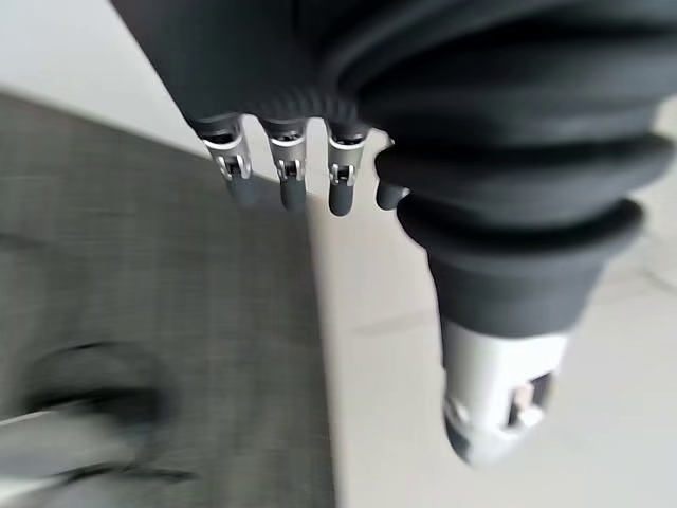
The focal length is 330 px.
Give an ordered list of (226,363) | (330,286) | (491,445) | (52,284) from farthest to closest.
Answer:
(330,286) → (226,363) → (52,284) → (491,445)

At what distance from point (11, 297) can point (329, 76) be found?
25.57 inches

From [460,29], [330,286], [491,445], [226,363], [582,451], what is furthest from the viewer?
[330,286]

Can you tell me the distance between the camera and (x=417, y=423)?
22.94 inches

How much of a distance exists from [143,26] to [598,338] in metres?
0.489

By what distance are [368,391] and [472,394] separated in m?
0.665

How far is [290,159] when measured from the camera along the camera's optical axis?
0.160m

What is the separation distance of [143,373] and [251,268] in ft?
0.930

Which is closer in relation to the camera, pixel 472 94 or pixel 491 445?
pixel 472 94

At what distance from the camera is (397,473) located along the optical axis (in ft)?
1.976

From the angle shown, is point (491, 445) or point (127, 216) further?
point (127, 216)

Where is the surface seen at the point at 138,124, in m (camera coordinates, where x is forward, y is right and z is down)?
(0.687, -0.430, -0.318)

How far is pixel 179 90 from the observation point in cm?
7.6

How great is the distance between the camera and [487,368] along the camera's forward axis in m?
0.066

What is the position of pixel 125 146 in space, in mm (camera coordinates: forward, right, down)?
(644, -428, -254)

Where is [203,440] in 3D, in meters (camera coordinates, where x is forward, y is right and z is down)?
(0.583, -0.247, 0.291)

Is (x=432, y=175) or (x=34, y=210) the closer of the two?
(x=432, y=175)

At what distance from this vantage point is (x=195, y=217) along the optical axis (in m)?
0.689

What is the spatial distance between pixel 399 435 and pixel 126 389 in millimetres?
476

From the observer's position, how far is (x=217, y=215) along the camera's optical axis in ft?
2.364

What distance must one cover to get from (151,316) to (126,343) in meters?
0.057

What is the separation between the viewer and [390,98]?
0.181 ft

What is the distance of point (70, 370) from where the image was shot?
19.75 inches
